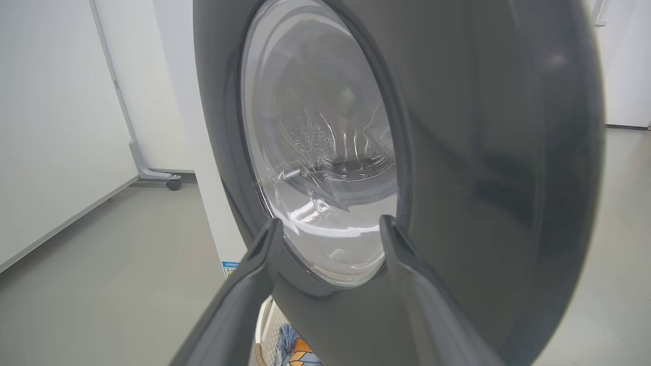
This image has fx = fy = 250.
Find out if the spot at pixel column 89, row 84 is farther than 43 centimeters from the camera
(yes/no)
yes

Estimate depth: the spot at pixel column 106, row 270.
73.1 centimeters

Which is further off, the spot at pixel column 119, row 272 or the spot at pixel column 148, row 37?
the spot at pixel column 148, row 37

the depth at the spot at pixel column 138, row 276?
71.9 centimeters

